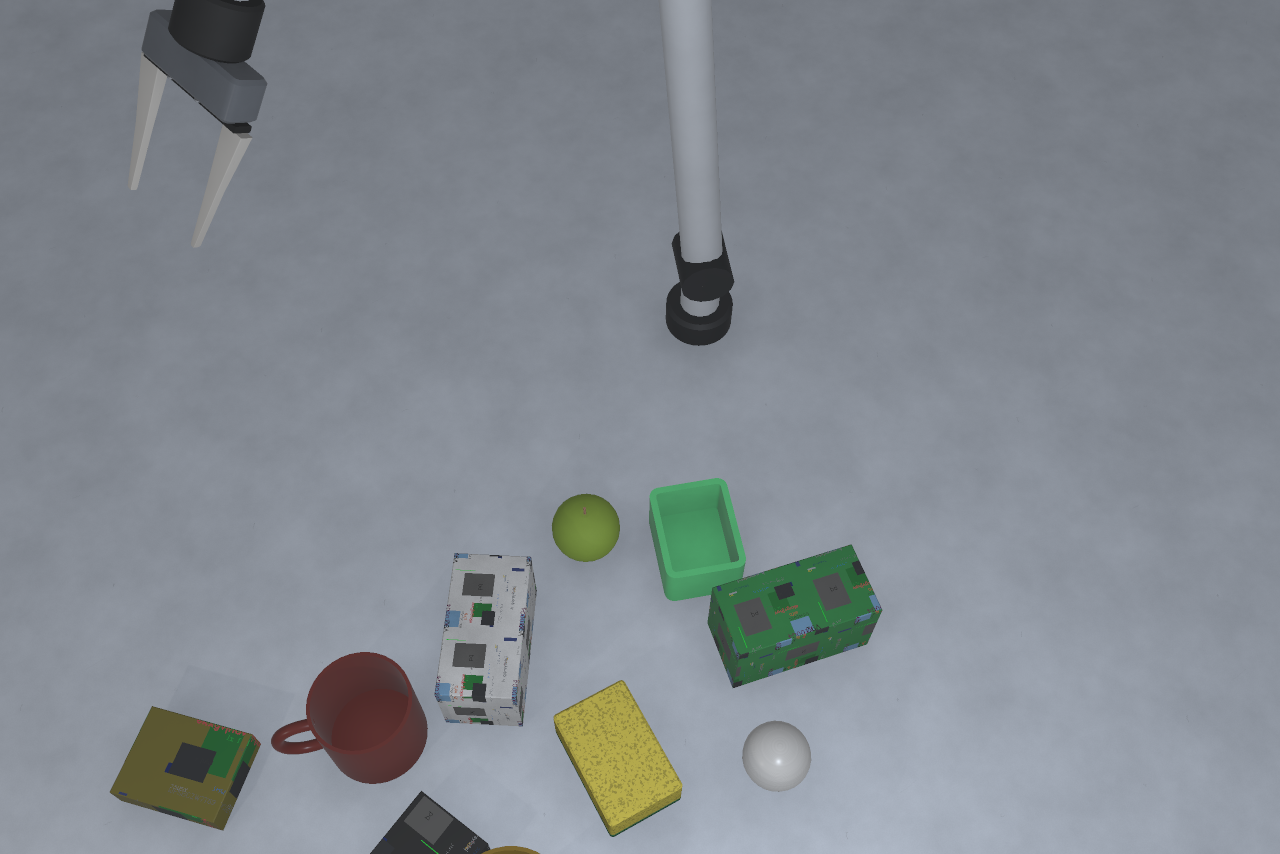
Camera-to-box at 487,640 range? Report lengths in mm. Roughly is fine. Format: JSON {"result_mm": 1008}
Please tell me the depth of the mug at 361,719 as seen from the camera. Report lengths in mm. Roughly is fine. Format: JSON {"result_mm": 1044}
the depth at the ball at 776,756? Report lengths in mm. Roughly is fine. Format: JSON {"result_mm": 978}
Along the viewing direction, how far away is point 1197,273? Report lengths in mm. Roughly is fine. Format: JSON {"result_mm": 1305}
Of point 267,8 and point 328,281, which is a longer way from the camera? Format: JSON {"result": "point 267,8"}
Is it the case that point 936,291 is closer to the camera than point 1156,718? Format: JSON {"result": false}
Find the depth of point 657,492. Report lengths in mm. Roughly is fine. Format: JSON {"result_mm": 1107}
